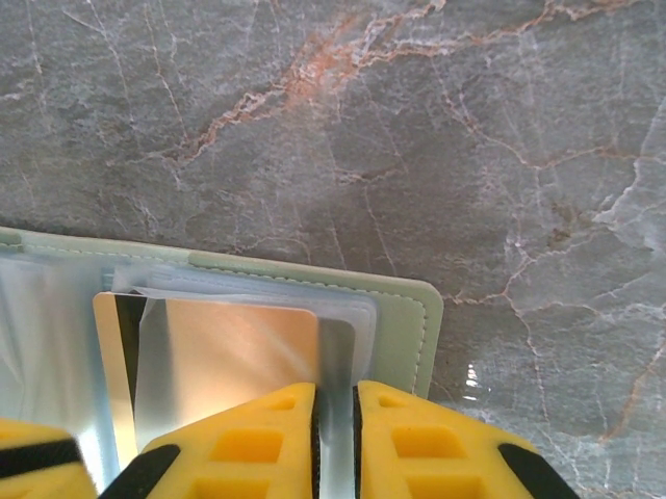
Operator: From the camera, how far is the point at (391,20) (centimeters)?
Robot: ~7 cm
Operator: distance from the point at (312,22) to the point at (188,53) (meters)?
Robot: ~0.03 m
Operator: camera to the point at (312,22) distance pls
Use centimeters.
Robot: ~8 cm
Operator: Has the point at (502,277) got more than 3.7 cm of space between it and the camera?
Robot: yes
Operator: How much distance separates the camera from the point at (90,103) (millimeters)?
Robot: ~89 mm
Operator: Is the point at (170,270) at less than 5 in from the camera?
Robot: yes
